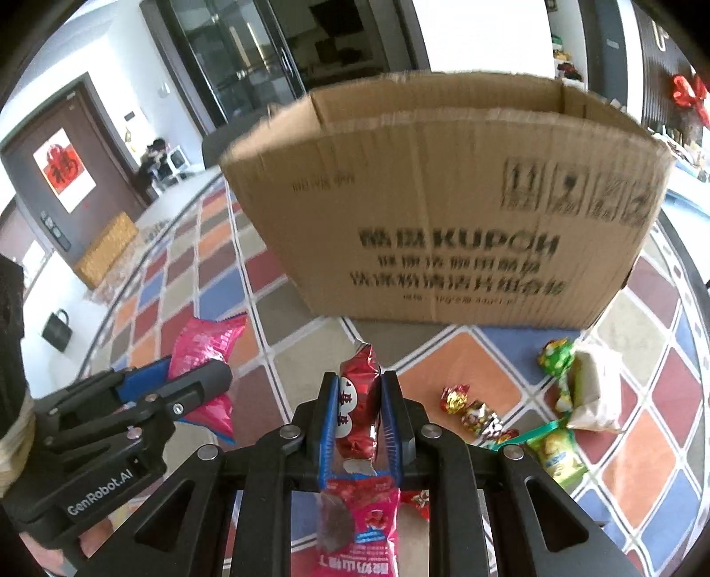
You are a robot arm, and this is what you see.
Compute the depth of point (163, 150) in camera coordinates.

It's 56.2 in away.

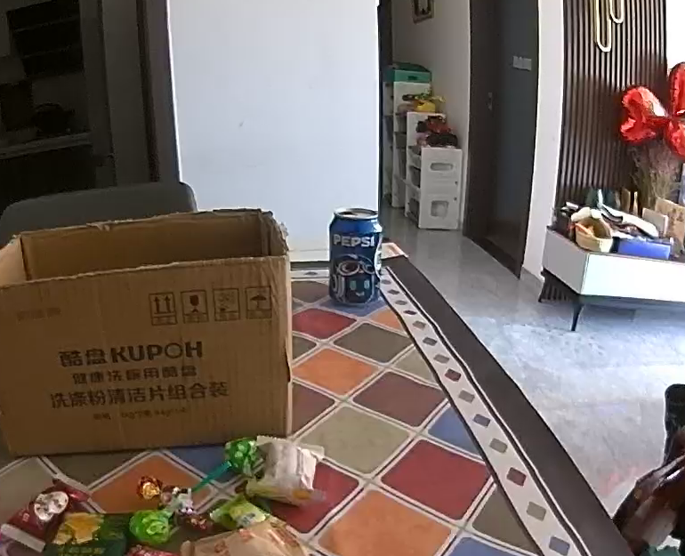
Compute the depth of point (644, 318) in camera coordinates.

It's 103.8 in away.

